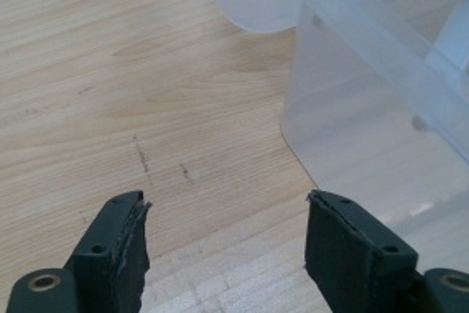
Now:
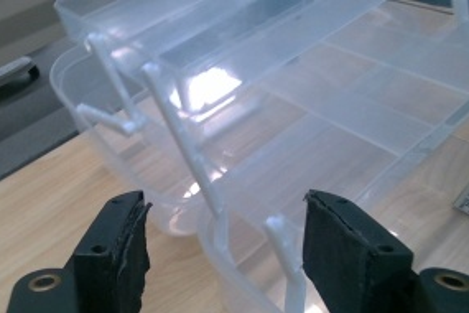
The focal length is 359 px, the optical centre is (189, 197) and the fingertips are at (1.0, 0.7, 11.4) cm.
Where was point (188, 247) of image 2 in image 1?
[253, 61]
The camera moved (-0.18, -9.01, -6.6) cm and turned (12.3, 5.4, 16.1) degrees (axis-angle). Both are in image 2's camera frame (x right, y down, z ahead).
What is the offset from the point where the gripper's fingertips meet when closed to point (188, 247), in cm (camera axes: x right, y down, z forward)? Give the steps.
Match in image 1: (253, 61)
Lens distortion: small
Corrected for the turn = (253, 61) rotated by (-12.3, -5.4, -16.1) degrees = (189, 137)
Disparity in y = 137 - 247 = -110 px
Pixels from centre = 137 - 197 = -60 px
Depth = (focal length * move down - pixels from centre * move ahead) / disparity = (359 * (-9.01) - (-60) * (-6.6)) / (-110) = (-3234.59 - 396) / (-110) = -3630.59 / (-110) = 33.0 cm
Right of the camera = (x - centre x) * depth / focal length = (188 - 189) * 33.0 / 359 = -0.1 cm
Down from the camera = (y - centre y) * depth / focal length = (247 - 197) * 33.0 / 359 = 4.6 cm
From the fingertips = (right, down, depth) - fingertips = (-0.1, 4.6, 33.0) - (1.0, 0.7, 11.4) = (-1.1, 3.9, 21.6) cm
Is that point where the fingertips would close? no
